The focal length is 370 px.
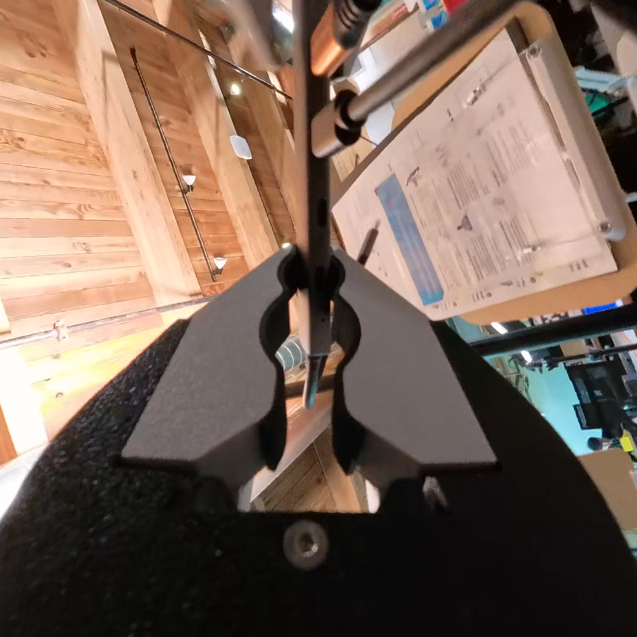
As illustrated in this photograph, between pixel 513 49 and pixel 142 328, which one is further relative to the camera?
pixel 142 328

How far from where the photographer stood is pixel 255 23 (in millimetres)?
96

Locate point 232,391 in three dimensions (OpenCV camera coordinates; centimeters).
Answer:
(-1.8, 1.4, 7.8)

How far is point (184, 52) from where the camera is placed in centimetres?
378.6

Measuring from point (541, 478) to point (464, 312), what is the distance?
512 mm

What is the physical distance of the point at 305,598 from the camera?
0.158ft

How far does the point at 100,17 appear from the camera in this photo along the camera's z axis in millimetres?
2758

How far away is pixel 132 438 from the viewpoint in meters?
0.069

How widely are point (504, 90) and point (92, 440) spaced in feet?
1.653

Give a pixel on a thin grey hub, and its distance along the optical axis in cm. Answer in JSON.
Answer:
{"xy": [314, 132], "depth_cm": 9.8}

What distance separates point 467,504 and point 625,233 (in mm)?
424

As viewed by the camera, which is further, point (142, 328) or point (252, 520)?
point (142, 328)

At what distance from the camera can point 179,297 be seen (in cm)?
281.7

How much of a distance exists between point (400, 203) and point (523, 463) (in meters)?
0.564

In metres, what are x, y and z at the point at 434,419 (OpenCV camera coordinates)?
(0.022, 0.019, 0.074)

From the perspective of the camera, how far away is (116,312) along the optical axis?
8.720 feet

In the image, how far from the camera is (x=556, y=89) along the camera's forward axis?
35.3 centimetres

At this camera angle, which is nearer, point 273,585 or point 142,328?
point 273,585
